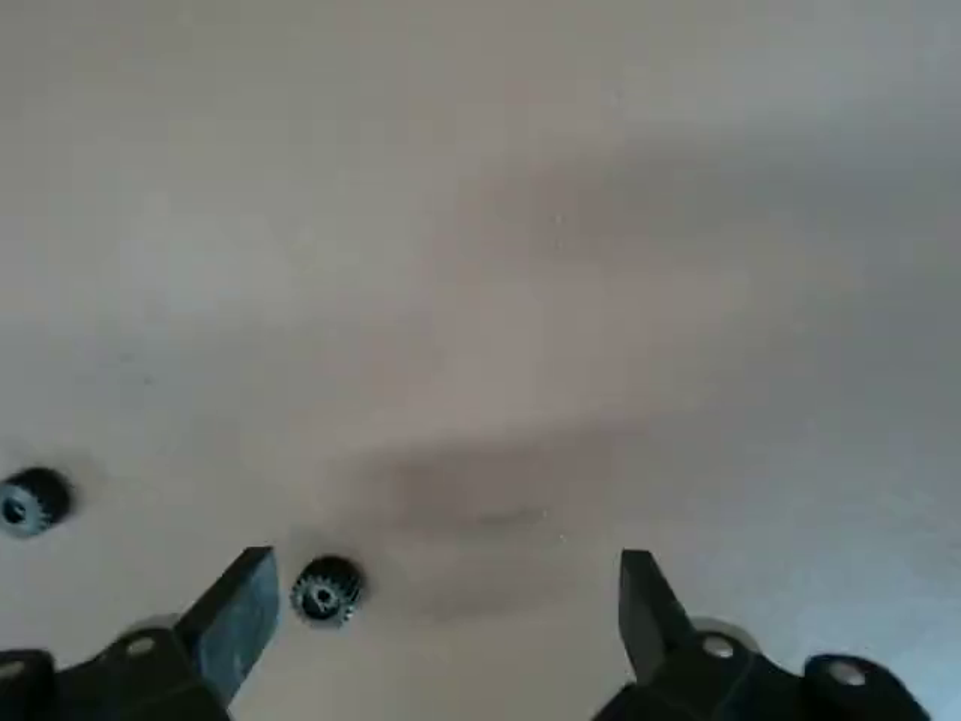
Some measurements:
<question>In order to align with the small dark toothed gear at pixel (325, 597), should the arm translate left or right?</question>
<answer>left</answer>
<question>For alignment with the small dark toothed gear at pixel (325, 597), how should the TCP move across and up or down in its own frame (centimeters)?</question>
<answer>left 4.6; down 3.2</answer>
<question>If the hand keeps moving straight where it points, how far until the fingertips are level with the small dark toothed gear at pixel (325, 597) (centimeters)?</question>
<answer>3.7</answer>
